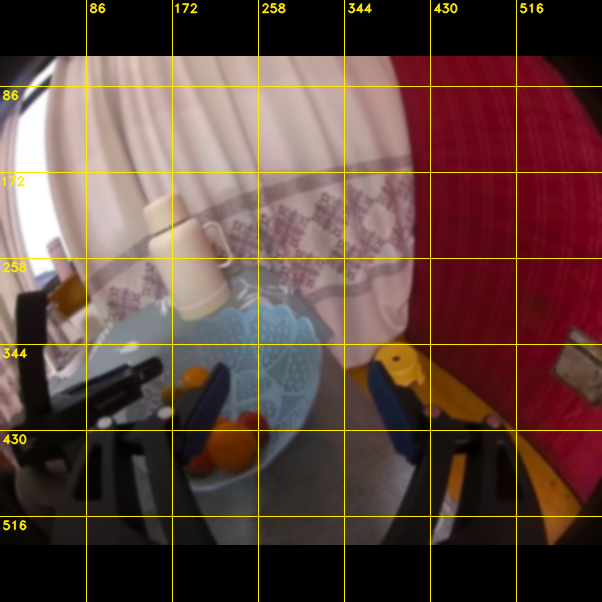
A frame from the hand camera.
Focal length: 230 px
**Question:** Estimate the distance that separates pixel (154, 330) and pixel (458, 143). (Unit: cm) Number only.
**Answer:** 106.1

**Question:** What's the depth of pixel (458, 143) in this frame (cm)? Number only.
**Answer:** 50.9

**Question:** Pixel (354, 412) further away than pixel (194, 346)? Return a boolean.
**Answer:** false

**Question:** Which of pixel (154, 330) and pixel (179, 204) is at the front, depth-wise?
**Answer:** pixel (179, 204)

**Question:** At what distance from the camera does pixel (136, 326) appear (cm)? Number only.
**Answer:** 47.6

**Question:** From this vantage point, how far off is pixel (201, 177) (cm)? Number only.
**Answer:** 54.4

